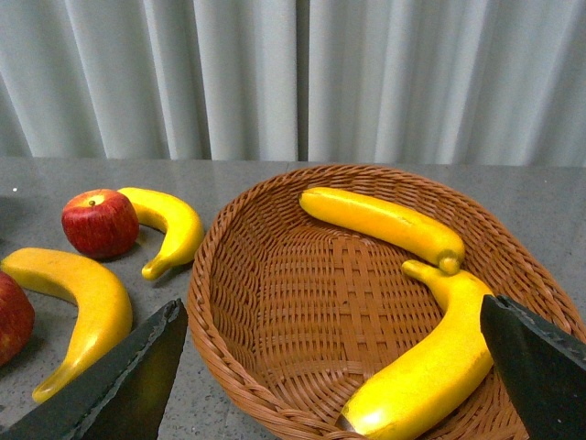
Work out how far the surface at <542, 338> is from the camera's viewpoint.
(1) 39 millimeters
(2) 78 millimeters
2
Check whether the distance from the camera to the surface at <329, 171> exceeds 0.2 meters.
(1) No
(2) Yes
2
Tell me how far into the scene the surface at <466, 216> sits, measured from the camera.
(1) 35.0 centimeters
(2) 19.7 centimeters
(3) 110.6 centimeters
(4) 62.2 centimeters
1
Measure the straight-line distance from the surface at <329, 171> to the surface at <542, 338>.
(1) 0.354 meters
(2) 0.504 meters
1
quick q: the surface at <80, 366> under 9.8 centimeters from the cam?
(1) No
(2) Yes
1
